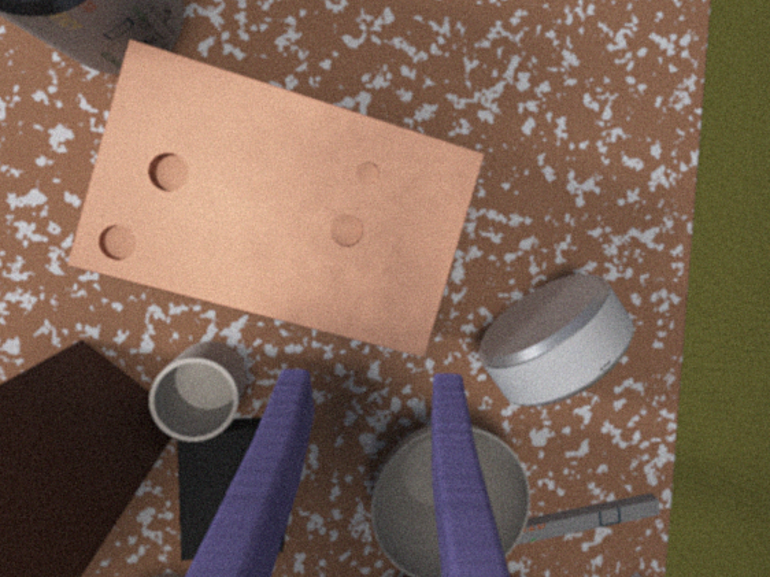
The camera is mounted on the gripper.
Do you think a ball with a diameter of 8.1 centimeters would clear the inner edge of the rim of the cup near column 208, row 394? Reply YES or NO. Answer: NO
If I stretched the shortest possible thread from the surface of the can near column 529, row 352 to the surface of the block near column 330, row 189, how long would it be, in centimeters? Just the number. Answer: 3.9
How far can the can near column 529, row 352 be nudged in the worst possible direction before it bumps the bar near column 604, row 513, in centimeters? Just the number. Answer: 10.1
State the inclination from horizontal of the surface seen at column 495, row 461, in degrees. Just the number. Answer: 58
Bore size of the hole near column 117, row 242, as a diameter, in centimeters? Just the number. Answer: 1.7
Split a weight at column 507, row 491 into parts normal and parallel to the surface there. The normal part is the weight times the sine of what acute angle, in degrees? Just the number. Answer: 26
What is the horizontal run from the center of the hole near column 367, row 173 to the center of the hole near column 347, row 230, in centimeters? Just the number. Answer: 3.0
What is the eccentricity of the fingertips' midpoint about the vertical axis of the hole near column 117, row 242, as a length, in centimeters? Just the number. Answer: 11.2
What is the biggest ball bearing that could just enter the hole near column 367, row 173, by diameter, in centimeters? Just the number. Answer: 1.1
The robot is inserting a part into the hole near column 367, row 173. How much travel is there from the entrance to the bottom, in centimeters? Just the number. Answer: 0.4
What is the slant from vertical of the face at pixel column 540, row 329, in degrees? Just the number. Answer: 0
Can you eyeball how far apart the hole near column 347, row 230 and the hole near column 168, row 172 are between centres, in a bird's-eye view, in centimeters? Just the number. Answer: 8.7
